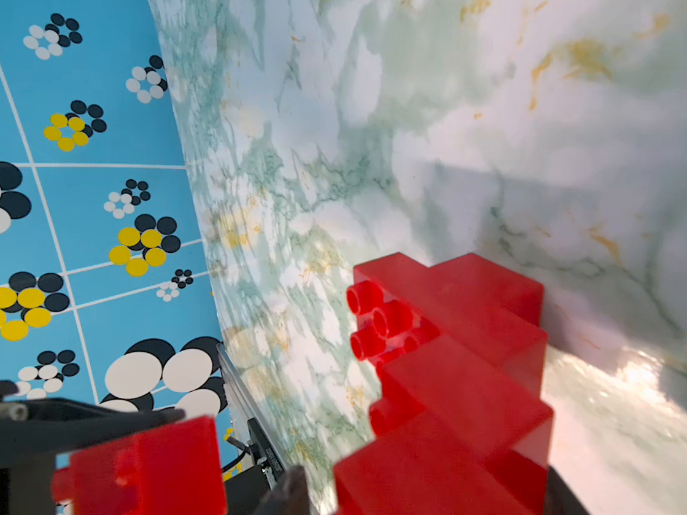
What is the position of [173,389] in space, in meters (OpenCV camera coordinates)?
(-0.280, 0.210, 0.759)

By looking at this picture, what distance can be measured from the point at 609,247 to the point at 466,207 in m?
0.049

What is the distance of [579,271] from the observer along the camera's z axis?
0.100 metres

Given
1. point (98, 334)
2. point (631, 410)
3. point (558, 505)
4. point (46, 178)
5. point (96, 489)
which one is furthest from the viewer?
point (98, 334)

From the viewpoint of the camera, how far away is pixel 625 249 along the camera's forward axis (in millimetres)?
89

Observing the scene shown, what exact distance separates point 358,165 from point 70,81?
1.905 ft

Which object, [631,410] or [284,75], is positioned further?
[284,75]

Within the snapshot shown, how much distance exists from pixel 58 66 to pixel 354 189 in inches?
22.84

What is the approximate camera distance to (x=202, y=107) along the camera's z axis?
1.381 feet

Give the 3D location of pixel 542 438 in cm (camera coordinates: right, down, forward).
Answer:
(3.6, 3.0, 6.9)

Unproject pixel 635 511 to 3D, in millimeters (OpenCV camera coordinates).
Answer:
(80, 65, 101)

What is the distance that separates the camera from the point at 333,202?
0.724 feet

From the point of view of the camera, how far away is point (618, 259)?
0.091m

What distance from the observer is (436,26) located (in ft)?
0.419

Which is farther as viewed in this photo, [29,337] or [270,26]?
[29,337]

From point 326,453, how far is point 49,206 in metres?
0.527

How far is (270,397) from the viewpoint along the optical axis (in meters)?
0.452

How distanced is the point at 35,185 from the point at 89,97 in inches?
5.09

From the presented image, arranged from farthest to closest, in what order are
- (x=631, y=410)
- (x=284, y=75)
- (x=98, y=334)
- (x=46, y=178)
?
(x=98, y=334)
(x=46, y=178)
(x=284, y=75)
(x=631, y=410)

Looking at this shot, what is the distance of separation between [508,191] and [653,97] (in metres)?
0.044

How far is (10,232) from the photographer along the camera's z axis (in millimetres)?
619

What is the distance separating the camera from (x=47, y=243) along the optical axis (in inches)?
25.15

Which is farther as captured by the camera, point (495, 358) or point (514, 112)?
point (514, 112)
